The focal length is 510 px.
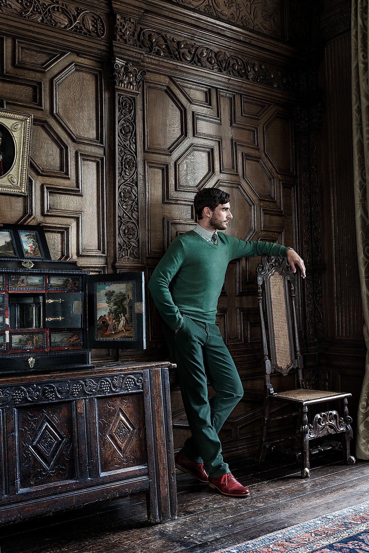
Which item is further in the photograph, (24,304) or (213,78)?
(213,78)

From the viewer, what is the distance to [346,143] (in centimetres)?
433

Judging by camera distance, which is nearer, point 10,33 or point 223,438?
point 10,33

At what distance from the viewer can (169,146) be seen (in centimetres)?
382

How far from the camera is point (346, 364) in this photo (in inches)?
169

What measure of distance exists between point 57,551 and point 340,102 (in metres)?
3.93

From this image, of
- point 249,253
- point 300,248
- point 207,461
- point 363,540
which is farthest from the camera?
point 300,248

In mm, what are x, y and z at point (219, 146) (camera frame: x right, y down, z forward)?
(277, -1040, 4102)

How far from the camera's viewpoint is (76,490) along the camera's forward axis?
2518 mm

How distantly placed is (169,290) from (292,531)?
157 centimetres

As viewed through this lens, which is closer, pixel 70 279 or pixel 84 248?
pixel 70 279

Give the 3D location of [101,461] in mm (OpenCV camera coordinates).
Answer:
(-422, 941, 2611)

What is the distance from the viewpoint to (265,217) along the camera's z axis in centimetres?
432

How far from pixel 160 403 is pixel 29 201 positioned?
1478mm

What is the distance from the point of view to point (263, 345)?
3.86 metres

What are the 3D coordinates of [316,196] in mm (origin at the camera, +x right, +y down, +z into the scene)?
(1177, -710, 4574)

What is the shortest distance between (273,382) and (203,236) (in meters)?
1.51

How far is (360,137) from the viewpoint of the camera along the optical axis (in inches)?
160

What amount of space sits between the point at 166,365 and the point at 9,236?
1.16 metres

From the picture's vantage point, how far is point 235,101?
423 cm

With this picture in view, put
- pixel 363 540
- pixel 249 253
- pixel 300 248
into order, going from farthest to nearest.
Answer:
pixel 300 248
pixel 249 253
pixel 363 540

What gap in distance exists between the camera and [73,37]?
341 cm

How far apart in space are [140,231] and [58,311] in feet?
3.59
